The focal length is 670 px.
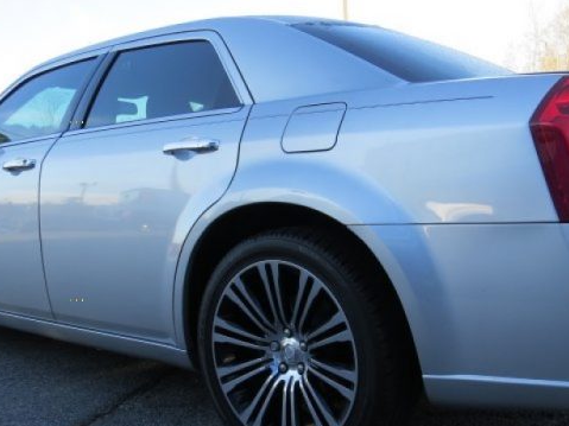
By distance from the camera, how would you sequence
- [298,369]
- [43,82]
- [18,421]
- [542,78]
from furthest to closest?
1. [43,82]
2. [18,421]
3. [298,369]
4. [542,78]

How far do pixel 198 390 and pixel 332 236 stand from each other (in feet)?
4.45

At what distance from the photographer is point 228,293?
90.9 inches

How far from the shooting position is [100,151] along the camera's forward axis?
2839mm

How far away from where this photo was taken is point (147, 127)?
2718 millimetres

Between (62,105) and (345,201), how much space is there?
1.86 m

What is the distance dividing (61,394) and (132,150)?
124 centimetres

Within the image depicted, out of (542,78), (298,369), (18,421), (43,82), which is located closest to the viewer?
(542,78)

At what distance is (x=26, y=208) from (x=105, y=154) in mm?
584

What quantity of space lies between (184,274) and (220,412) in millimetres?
504

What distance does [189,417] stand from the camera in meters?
2.77

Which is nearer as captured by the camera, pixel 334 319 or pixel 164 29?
pixel 334 319

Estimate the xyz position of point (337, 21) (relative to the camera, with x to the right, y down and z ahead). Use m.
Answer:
(0.22, -0.80, 2.85)

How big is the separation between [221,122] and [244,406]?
1004 millimetres

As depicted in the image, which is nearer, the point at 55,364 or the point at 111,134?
the point at 111,134

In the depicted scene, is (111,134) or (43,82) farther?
(43,82)

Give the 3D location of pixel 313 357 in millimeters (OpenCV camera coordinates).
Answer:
(91, 463, 2136)

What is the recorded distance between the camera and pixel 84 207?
9.24ft

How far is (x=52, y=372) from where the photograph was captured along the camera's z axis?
3486 millimetres

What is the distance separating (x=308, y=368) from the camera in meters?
2.15

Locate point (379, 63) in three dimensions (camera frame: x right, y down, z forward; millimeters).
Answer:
(322, -505, 2292)

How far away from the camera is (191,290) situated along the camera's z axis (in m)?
2.50

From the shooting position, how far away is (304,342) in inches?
85.0
